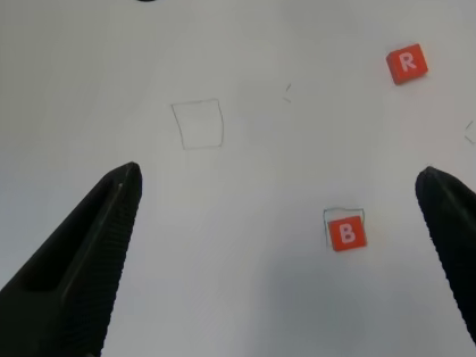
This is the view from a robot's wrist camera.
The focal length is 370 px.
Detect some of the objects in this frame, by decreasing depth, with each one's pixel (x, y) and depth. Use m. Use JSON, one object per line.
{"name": "red letter block", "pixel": [408, 64], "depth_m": 0.351}
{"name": "red letter block", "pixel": [348, 233], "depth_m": 0.349}

